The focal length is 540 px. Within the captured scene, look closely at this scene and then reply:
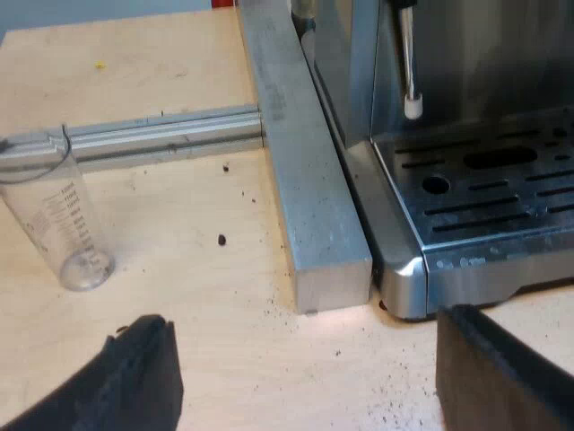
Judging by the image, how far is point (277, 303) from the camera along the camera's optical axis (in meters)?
0.384

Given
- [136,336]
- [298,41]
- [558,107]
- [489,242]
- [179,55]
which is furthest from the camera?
[179,55]

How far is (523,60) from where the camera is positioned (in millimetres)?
391

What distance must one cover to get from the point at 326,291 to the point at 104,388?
11.29 inches

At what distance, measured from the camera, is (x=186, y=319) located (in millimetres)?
378

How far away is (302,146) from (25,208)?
0.648 feet

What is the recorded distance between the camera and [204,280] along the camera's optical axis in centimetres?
39.9

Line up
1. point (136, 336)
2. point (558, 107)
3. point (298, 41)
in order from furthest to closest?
point (298, 41) > point (558, 107) > point (136, 336)

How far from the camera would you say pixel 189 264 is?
410 millimetres

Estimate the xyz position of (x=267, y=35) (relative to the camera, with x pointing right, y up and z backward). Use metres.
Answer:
(-0.026, 0.189, -0.534)

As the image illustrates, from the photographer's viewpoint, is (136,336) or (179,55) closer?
(136,336)

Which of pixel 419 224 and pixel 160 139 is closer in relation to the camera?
pixel 419 224

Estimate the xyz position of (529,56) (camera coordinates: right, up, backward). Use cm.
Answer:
(16.7, 12.3, -38.9)

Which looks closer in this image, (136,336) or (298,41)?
(136,336)

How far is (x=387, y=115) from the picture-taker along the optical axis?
1.312 feet

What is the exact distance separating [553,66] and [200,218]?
0.290 m

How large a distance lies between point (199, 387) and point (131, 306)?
0.272ft

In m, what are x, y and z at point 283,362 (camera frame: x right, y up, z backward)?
(-0.007, -0.086, -0.354)

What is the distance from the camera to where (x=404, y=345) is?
1.177ft

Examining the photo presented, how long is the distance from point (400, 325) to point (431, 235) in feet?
0.218

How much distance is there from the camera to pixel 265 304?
384 millimetres

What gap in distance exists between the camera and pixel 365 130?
0.409 metres
